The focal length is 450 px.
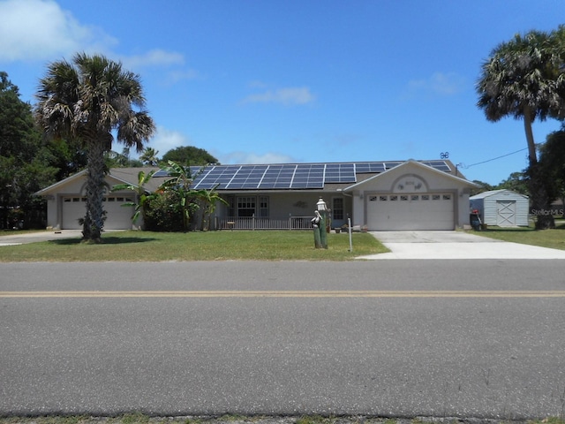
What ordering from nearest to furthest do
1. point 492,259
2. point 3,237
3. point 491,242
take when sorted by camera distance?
point 492,259
point 491,242
point 3,237

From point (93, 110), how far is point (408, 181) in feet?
55.9

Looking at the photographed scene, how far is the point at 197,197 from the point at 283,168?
7.56 metres

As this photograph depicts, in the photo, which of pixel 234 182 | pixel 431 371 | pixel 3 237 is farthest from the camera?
pixel 234 182

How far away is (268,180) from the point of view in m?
29.4

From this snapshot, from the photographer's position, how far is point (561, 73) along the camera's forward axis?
24.0 metres

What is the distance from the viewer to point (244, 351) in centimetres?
489

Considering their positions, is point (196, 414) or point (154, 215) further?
point (154, 215)

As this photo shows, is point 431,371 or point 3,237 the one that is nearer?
point 431,371

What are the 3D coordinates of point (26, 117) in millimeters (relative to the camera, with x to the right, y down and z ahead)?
(-19943, -7380, 34844)

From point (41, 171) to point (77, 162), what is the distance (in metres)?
8.14

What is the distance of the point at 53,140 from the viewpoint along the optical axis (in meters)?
19.2

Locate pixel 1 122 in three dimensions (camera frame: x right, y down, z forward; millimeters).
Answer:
(-20905, -6662, 33312)

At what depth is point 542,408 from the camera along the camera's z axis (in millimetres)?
3607

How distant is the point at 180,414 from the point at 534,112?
27066 millimetres

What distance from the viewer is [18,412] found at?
366 centimetres

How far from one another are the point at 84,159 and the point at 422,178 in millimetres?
28445

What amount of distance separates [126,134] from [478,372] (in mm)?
17641

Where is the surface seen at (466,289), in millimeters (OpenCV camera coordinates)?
(3290, 1381, 8008)

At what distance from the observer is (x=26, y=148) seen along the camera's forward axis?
3475 cm

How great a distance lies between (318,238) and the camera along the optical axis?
15.6 metres

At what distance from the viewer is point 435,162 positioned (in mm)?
30844
